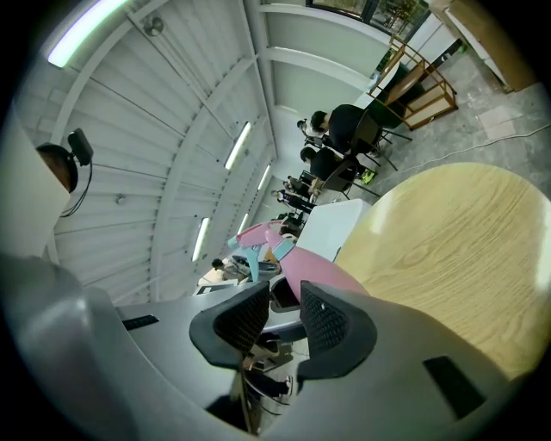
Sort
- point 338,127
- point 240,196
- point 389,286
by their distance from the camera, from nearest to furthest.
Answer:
point 389,286 → point 338,127 → point 240,196

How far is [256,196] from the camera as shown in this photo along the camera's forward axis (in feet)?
13.37

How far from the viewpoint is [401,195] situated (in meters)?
0.25

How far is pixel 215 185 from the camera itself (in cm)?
291.2

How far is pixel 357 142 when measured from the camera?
3.737 feet

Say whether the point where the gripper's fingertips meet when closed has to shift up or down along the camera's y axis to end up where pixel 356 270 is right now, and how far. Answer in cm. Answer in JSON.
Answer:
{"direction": "down", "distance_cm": 8.8}

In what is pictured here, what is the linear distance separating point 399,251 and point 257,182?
4.12 metres

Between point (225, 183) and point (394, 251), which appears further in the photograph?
point (225, 183)

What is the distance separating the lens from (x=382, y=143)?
1.47 meters

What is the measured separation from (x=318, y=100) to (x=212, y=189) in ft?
10.48

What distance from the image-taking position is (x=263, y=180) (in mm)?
4052

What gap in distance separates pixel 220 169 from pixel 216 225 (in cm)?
160.4

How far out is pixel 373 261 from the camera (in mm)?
269

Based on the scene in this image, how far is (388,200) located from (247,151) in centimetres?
329.6

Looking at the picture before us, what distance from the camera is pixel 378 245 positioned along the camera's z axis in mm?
272

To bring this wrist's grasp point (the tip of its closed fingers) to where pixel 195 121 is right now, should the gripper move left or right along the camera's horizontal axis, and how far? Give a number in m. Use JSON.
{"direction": "left", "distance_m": 1.265}

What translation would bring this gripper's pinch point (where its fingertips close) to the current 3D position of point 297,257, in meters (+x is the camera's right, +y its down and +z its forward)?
(0.027, -0.005, 0.048)

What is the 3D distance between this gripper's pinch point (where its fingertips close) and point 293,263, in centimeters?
5.1

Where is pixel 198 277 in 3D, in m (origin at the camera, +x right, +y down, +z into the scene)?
(-2.536, 1.817, 3.404)

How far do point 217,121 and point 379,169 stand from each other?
2560mm

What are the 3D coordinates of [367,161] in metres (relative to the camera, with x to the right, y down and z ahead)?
(1.397, -0.928, 1.793)

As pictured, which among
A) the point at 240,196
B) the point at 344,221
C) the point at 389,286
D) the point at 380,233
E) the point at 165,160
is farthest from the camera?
the point at 240,196

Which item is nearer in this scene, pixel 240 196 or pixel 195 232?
pixel 195 232

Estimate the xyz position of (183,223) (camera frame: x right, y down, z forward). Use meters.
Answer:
(-1.993, 0.101, 2.306)

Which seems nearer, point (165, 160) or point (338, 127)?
point (338, 127)

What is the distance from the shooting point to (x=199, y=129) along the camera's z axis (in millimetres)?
1502

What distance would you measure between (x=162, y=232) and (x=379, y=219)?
98.92 inches
